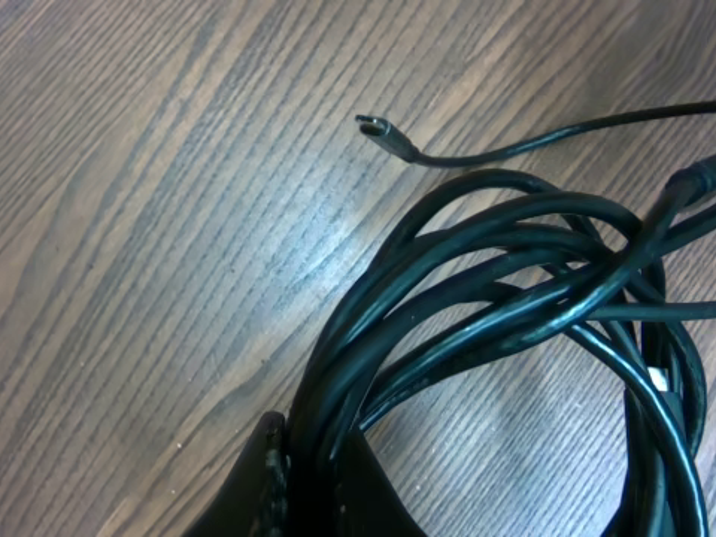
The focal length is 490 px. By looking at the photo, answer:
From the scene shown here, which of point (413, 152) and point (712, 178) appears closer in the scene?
point (712, 178)

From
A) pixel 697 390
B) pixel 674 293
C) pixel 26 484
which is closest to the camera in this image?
pixel 697 390

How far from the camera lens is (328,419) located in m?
0.08

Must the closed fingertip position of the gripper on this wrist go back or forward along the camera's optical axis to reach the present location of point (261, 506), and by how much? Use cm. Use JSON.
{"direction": "back", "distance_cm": 3.5}

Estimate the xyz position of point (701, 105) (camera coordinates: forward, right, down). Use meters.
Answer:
(0.246, 0.166, -0.079)

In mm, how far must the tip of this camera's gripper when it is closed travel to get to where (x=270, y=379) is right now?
126

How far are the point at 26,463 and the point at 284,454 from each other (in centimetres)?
19.4

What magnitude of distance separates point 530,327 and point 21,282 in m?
0.23

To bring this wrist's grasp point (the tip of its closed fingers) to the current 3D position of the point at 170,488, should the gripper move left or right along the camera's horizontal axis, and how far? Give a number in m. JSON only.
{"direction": "left", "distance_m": 0.074}

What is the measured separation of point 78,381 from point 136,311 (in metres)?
0.04

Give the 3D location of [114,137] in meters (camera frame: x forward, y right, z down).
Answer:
(0.231, -0.121, -0.065)

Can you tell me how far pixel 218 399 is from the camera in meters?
0.21

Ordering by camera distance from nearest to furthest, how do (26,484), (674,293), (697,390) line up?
1. (697,390)
2. (26,484)
3. (674,293)

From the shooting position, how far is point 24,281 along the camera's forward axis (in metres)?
0.22

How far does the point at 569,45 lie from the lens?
24.9 centimetres

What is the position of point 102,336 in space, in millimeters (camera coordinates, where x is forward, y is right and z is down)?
(215, -118, 31)

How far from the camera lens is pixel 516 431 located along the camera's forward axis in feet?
0.71

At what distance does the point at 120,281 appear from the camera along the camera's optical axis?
21.9 cm

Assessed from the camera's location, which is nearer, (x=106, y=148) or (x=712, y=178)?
(x=712, y=178)

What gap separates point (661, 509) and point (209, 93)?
0.23 metres

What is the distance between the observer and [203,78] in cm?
23.8

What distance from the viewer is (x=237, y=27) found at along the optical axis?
24.3cm

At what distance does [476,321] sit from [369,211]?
0.14 m

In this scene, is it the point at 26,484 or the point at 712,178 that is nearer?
the point at 712,178

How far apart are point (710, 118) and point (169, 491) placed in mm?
307

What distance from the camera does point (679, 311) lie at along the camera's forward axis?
114mm

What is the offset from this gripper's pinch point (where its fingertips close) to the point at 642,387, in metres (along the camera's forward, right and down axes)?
(0.014, 0.069, -0.008)
